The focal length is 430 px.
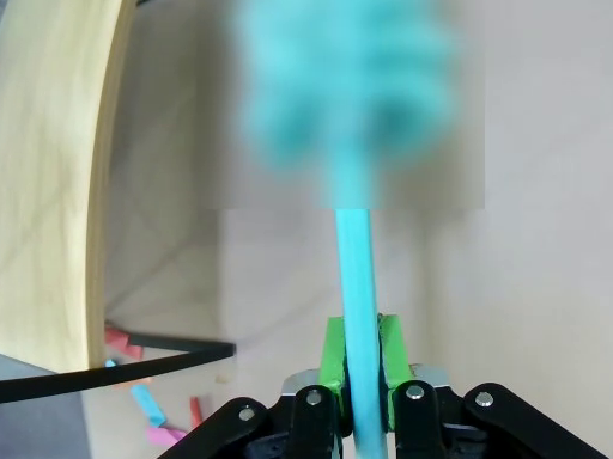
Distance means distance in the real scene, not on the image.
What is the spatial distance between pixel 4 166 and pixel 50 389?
0.182 meters

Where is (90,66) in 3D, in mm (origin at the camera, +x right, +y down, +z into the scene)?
(-140, -103, 241)

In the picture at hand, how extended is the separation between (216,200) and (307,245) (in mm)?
98

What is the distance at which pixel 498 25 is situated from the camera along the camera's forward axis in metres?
0.307

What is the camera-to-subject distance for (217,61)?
40.6cm

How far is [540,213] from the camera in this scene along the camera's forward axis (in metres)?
0.283

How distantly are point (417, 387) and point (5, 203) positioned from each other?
0.299m

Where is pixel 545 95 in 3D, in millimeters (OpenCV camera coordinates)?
(183, -104, 289)

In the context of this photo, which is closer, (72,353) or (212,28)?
(72,353)

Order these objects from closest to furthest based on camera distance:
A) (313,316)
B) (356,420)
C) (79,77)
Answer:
(356,420), (79,77), (313,316)

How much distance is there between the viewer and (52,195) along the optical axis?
239 millimetres

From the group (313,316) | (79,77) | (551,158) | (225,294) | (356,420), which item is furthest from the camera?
(225,294)

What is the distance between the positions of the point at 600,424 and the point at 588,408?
0.061ft

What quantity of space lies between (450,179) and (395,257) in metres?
0.072

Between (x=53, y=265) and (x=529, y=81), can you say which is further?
(x=529, y=81)

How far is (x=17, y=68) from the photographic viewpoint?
0.935 ft

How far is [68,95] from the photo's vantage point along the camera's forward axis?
9.68 inches

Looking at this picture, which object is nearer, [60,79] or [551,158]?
[60,79]

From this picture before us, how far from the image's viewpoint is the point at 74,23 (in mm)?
259

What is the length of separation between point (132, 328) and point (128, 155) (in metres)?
0.179

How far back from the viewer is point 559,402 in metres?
0.261

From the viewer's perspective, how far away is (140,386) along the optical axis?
0.394 metres

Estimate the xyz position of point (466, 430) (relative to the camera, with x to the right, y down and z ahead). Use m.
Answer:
(0.037, 0.048, 0.090)
